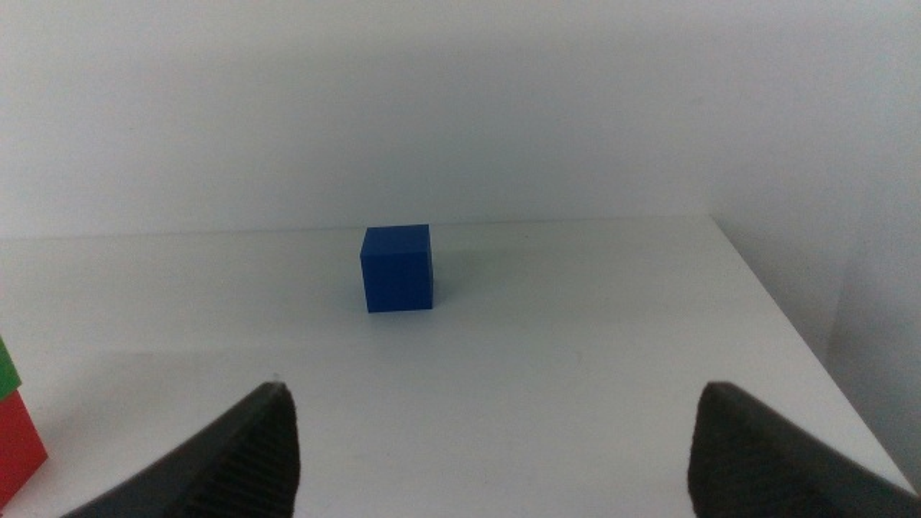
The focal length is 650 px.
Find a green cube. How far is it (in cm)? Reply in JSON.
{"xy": [10, 382], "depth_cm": 34.0}
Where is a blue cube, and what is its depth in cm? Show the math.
Position in the image: (397, 245)
Edge pixels: (394, 226), (399, 309)
Size in pixels = √((399 - 394)² + (309 - 226)²) = 83 px
True size ≈ 6.7 cm
Depth = focal length · true size / size in pixels = 650 · 6.7 / 83 = 52.5 cm
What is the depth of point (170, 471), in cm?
8.4
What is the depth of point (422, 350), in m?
0.463
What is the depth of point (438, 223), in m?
0.668
